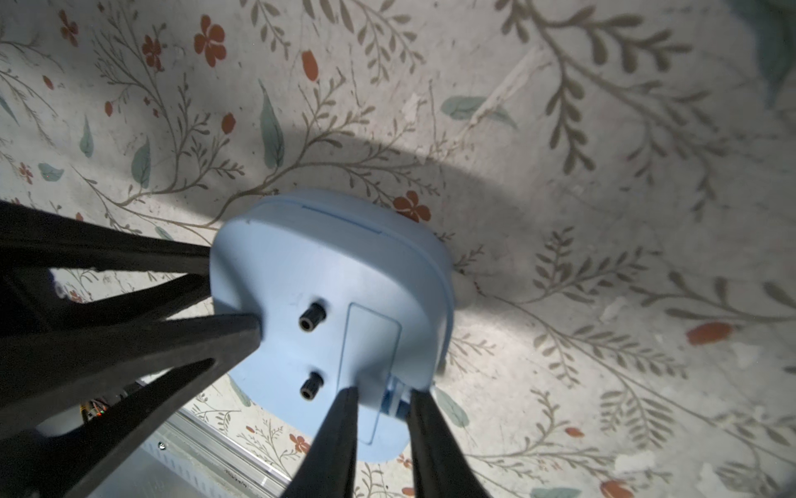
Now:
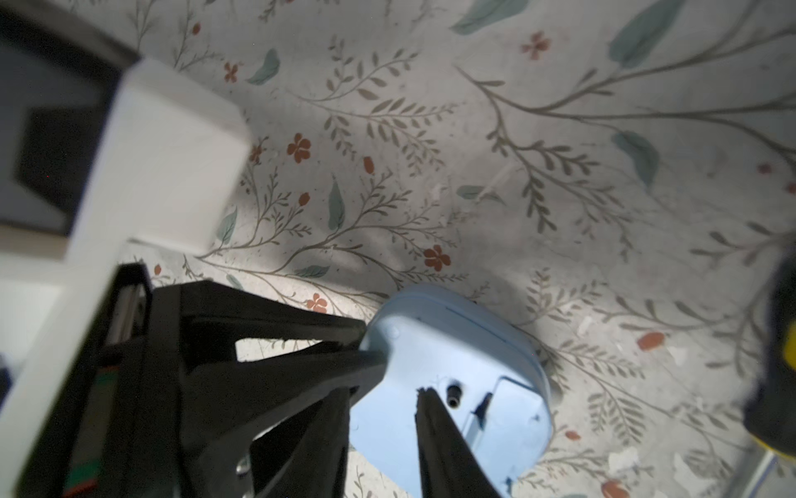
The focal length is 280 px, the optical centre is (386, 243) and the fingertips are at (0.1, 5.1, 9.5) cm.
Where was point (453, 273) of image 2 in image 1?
[434, 232]
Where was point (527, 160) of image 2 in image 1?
[562, 47]
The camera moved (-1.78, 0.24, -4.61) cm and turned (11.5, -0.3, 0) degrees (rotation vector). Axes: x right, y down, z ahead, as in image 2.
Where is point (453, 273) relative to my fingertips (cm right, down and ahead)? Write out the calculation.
Match in image 1: (434, 232)
Lens distortion: small
Corrected for the turn = (434, 232) rotated by (-11.5, 0.3, 0) degrees = (436, 289)
Shift in x = 436 - 453 = -17 px
Pixels from centre = 436 - 386 = 50 px
Depth = (focal length * move right - pixels from centre * move ahead) / shift = (280 * (-1.78) - 50 * (-4.61)) / (-17) = (-498.4 - (-230.5)) / (-17) = -267.9 / (-17) = 15.8 cm
Right of the camera = (x - centre x) * depth / focal length = (453 - 386) * 15.8 / 280 = 3.8 cm
Down from the camera = (y - centre y) * depth / focal length = (273 - 243) * 15.8 / 280 = 1.7 cm
Offset = (right, down, depth) - fingertips = (3.8, 1.7, 15.8) - (0.1, 5.1, 9.5) = (3.7, -3.4, 6.3) cm
Between the fingers? no
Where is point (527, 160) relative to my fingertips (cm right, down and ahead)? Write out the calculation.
Match in image 1: (562, 47)
Lens distortion: small
Corrected for the turn = (562, 47) rotated by (-11.5, 0.3, 0) degrees = (545, 121)
Shift in y = 121 - 160 = -39 px
Pixels from centre = 121 - 243 = -122 px
Depth = (focal length * move down - pixels from centre * move ahead) / shift = (280 * 0.24 - (-122) * (-4.61)) / (-39) = (67.2 - 562.42) / (-39) = -495.22 / (-39) = 12.7 cm
Right of the camera ~ 6.5 cm
Down from the camera ~ -3.5 cm
Offset = (right, down, depth) - fingertips = (6.5, -3.5, 12.7) - (0.1, 5.1, 9.5) = (6.4, -8.6, 3.2) cm
Between the fingers? no
